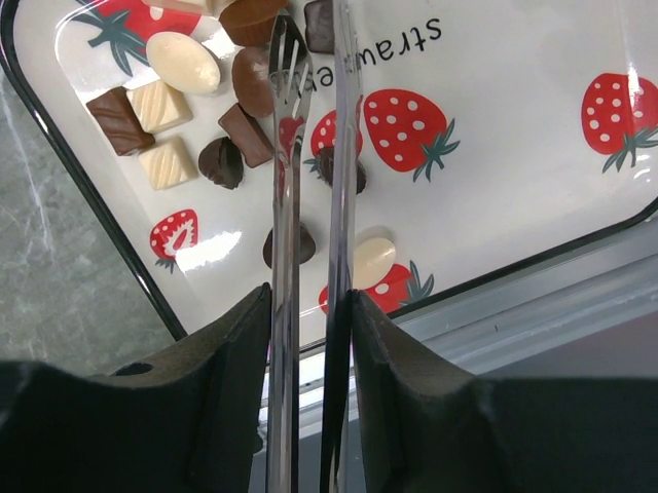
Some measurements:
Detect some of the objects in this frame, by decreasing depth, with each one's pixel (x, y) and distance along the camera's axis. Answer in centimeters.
white chocolate candy: [374, 258]; 26.5 cm
brown chocolate candy: [307, 245]; 25.7 cm
white strawberry tray: [500, 138]; 25.4 cm
brown chocolate candy: [325, 160]; 24.8 cm
white chocolate candy: [168, 164]; 23.4 cm
brown chocolate candy: [220, 161]; 22.7 cm
brown chocolate candy: [242, 128]; 22.6 cm
white chocolate candy: [158, 107]; 22.3 cm
brown chocolate candy: [112, 110]; 22.1 cm
brown chocolate candy: [329, 28]; 21.7 cm
brown chocolate candy: [250, 67]; 21.6 cm
white chocolate candy: [181, 62]; 21.3 cm
brown chocolate candy: [248, 23]; 20.8 cm

